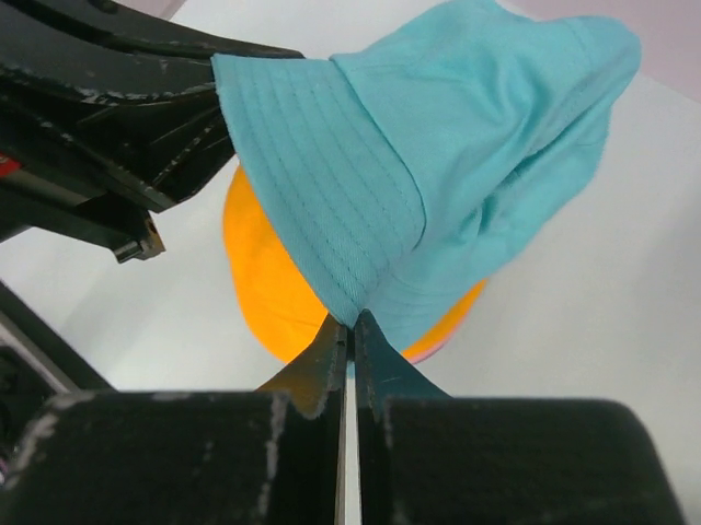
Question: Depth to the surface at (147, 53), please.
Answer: 15.0 centimeters

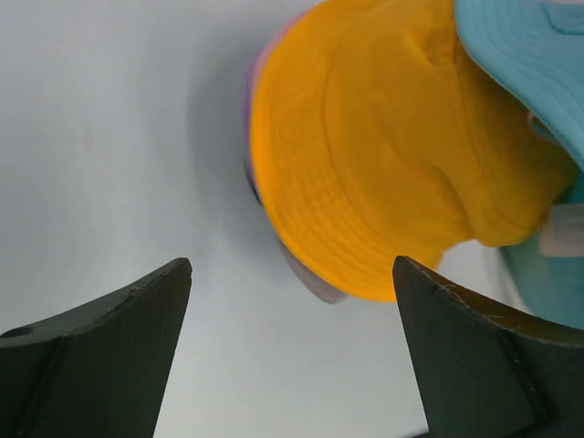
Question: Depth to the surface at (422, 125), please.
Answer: 17.0 centimeters

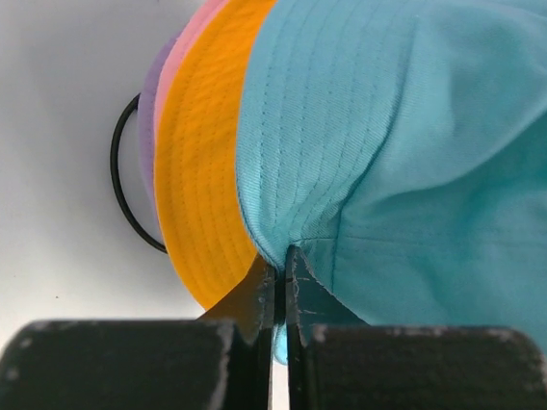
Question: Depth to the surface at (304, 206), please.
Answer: 14.2 centimeters

